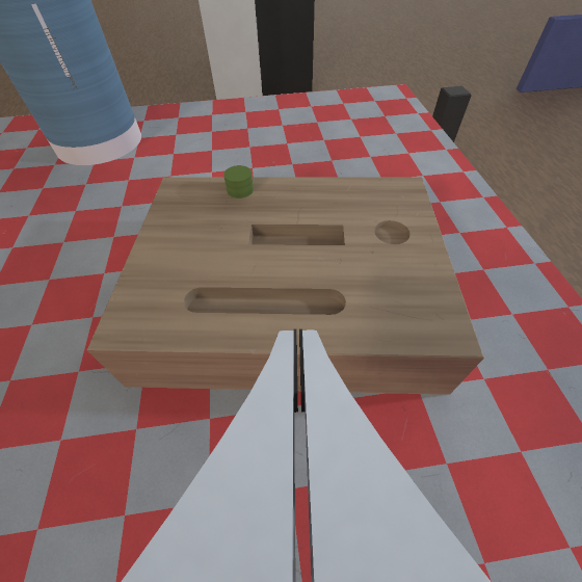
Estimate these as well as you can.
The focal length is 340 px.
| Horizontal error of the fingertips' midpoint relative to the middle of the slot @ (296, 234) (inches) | 3 |
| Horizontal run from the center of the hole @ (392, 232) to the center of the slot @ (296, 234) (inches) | 2 |
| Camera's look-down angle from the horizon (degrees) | 52 |
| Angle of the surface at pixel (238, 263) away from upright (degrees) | 90 |
